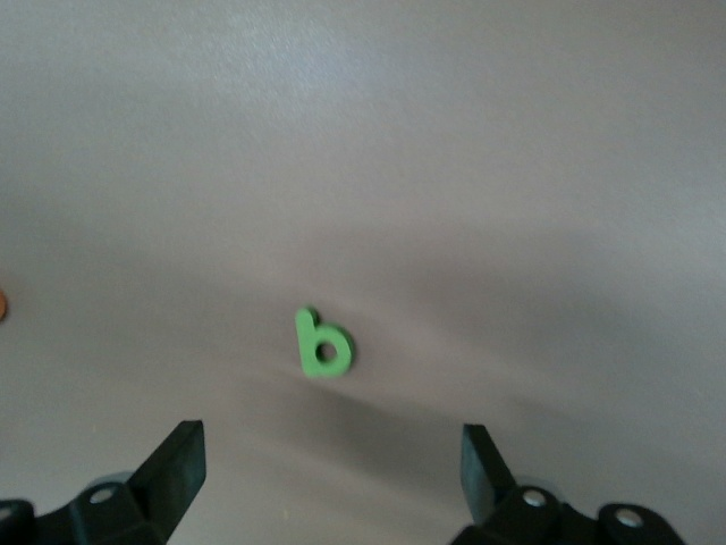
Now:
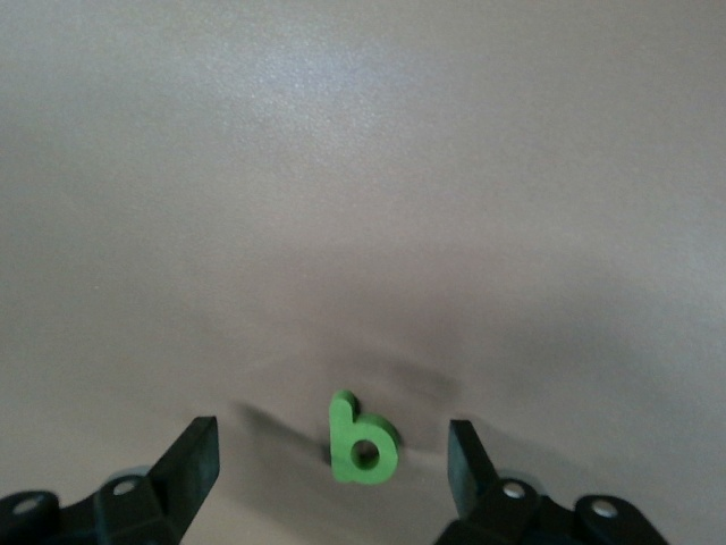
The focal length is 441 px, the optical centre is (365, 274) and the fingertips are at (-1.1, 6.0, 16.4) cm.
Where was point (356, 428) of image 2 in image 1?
[318, 332]
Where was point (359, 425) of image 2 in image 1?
[320, 329]
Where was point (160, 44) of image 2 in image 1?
[140, 41]
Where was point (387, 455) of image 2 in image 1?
[343, 353]
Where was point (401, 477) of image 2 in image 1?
[359, 377]
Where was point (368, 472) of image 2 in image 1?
[329, 367]
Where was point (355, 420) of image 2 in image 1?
[316, 327]
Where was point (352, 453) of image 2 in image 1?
[316, 353]
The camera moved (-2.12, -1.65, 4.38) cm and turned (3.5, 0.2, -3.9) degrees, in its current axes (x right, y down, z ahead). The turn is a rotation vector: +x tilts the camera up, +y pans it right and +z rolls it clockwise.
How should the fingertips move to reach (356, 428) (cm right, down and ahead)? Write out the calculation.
In image 1: (318, 332)
Lens distortion: small
Without the rotation = (318, 332) rotated by (-3.5, -0.2, 3.9) degrees = (311, 356)
Parallax in y = 356 - 428 = -72 px
Pixels from centre = 356 - 274 = 82 px
Depth = (focal length × move down - pixels from centre × move ahead) / parallax = (441 × (-1.65) - 82 × 4.38) / (-72) = (-727.65 - 359.16) / (-72) = -1086.81 / (-72) = 15.1 cm
Right of the camera = (x - centre x) × depth / focal length = (356 - 365) × 15.1 / 441 = -0.3 cm
Down from the camera = (y - centre y) × depth / focal length = (428 - 274) × 15.1 / 441 = 5.3 cm
Offset = (right, down, depth) - fingertips = (-0.3, 5.3, 15.1) - (-1.1, 6.0, 16.4) = (0.8, -0.7, -1.3) cm
Is that point where the fingertips would close? yes
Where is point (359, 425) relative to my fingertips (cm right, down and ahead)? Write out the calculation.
In image 1: (320, 329)
Lens distortion: small
Without the rotation = (320, 329) rotated by (-3.5, -0.2, 3.9) degrees = (313, 353)
Parallax in y = 353 - 425 = -72 px
Pixels from centre = 353 - 274 = 79 px
Depth = (focal length × move down - pixels from centre × move ahead) / parallax = (441 × (-1.65) - 79 × 4.38) / (-72) = (-727.65 - 346.02) / (-72) = -1073.67 / (-72) = 14.9 cm
Right of the camera = (x - centre x) × depth / focal length = (359 - 365) × 14.9 / 441 = -0.2 cm
Down from the camera = (y - centre y) × depth / focal length = (425 - 274) × 14.9 / 441 = 5.1 cm
Offset = (right, down, depth) - fingertips = (-0.2, 5.1, 14.9) - (-1.1, 6.0, 16.4) = (0.9, -0.9, -1.5) cm
Is that point where the fingertips would close? maybe
